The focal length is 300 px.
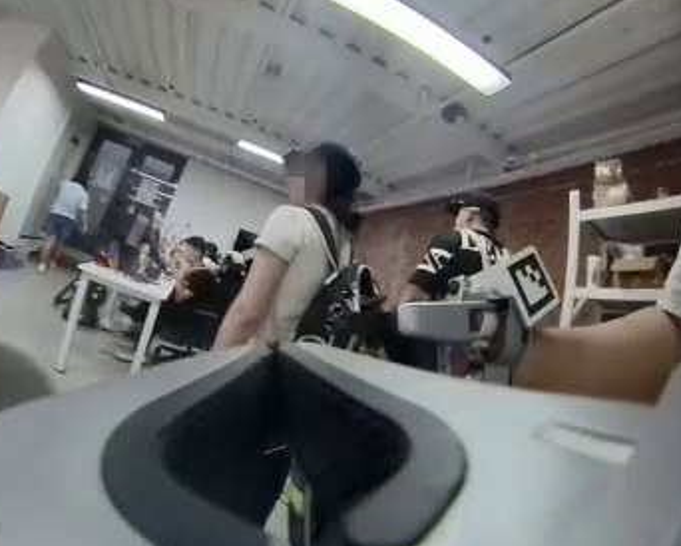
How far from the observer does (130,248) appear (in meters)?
1.835

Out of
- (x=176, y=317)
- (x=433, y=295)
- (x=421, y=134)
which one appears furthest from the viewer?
(x=421, y=134)

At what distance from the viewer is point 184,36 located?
75.05 inches

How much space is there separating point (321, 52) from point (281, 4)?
0.464 m

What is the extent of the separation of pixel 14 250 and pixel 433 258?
4.285 metres

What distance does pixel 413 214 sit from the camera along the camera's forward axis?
161.32 inches

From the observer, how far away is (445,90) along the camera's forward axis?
2.220m

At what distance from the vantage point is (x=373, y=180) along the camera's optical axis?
14.860ft

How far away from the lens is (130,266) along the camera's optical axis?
1825 millimetres

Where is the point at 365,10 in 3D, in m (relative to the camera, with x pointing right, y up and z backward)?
(0.204, 1.303, -1.188)

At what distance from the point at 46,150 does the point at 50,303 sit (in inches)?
89.52

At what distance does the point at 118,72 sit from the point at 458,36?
12.782ft

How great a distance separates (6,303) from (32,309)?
256mm

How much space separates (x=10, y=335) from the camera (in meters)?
1.402

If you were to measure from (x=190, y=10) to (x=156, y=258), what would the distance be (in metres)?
2.368

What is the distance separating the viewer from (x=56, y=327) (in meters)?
1.933

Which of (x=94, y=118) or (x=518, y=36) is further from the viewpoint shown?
(x=94, y=118)

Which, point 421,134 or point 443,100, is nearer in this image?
point 443,100

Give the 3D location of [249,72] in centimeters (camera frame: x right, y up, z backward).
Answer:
(-81.5, 192.9, -237.9)

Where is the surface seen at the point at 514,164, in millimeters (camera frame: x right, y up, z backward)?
(1774, 975, -2782)

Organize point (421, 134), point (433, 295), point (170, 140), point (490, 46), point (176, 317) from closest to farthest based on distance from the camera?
point (433, 295), point (490, 46), point (176, 317), point (421, 134), point (170, 140)

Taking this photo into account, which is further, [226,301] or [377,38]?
[226,301]

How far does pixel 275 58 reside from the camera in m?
2.145
